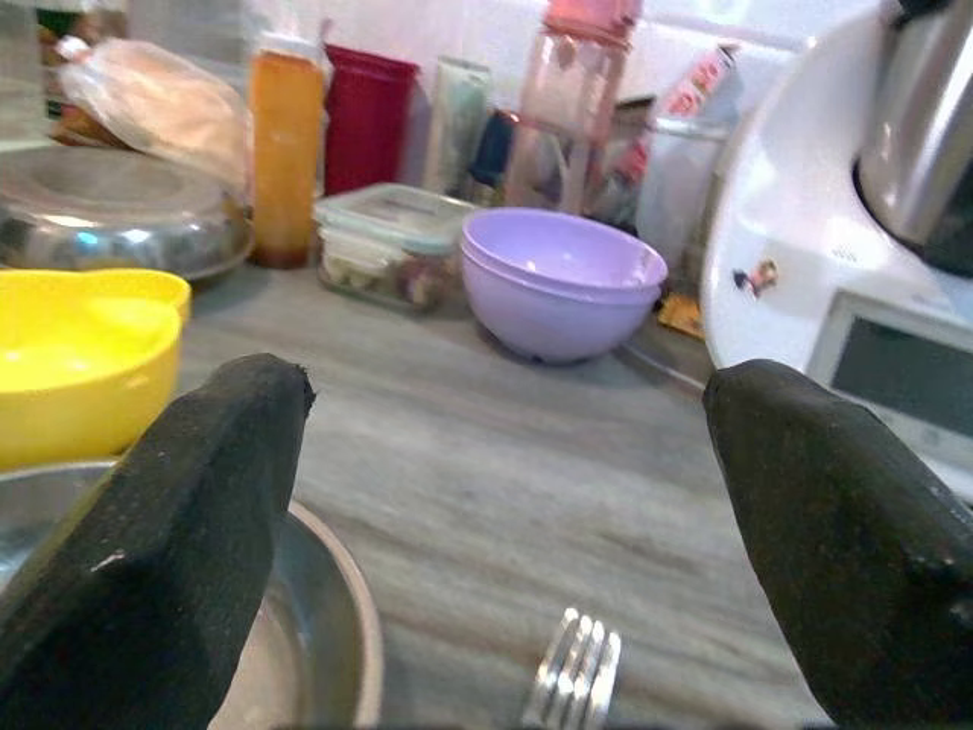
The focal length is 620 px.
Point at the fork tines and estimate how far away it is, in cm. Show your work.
Location: (576, 669)
Endpoints: (540, 664), (615, 689)
Span in the image = √((615 - 540)² + (689 - 664)²) = 79 px
Actual span ≈ 2.6 cm
Distance = focal length · actual span / span in the image = 620 · 2.6 / 79 = 20.4 cm
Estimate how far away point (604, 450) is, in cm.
33.9
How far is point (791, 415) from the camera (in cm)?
7.8
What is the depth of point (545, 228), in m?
0.472
